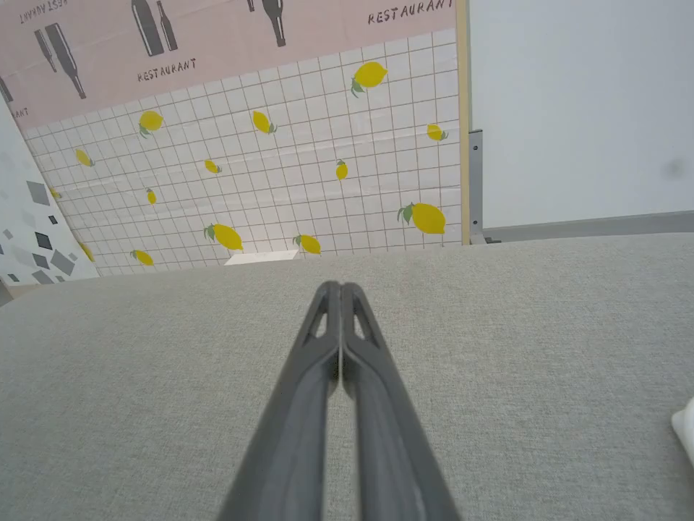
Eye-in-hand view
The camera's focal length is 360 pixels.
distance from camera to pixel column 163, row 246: 113.2 cm
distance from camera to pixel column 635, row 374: 23.6 cm
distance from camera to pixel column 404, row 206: 93.1 cm
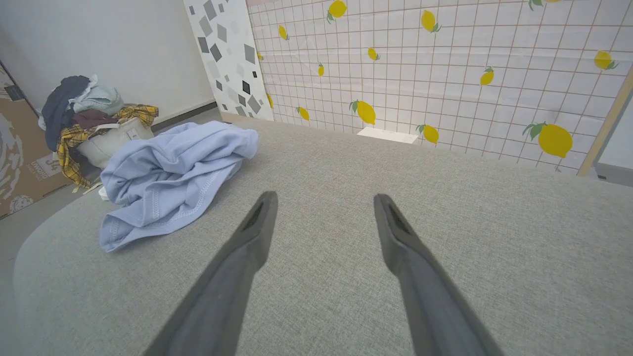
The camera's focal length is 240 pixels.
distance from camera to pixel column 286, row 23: 98.8 cm
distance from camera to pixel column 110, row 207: 36.3 cm
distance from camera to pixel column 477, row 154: 79.8 cm
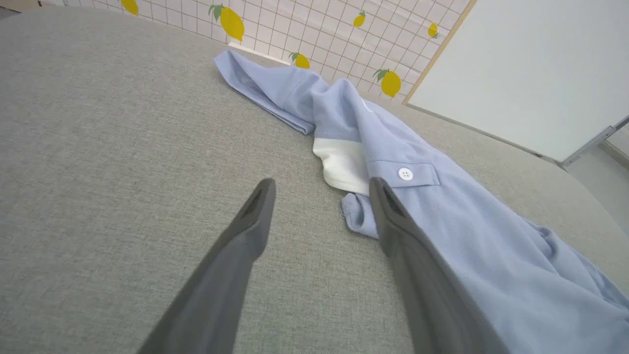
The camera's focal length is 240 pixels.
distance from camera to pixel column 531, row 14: 85.6 cm
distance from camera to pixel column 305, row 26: 78.4 cm
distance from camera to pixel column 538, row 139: 125.6 cm
